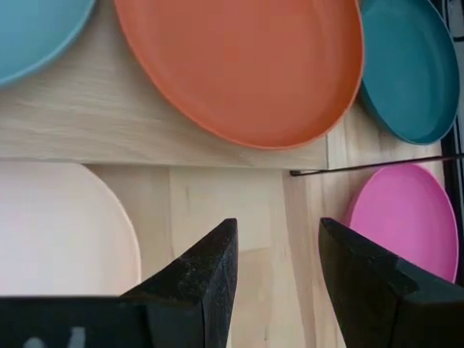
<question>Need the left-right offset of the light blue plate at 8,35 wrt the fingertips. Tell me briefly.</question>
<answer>Probably 0.148 m left.</answer>
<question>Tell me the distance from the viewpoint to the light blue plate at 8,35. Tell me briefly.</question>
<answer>Somewhere near 0.173 m.</answer>
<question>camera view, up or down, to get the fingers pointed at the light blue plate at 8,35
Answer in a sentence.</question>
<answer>Go up to aim at the light blue plate at 8,35.</answer>
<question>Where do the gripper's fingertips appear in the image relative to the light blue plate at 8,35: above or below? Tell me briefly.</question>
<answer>The gripper's fingertips appear below the light blue plate at 8,35 in the image.</answer>
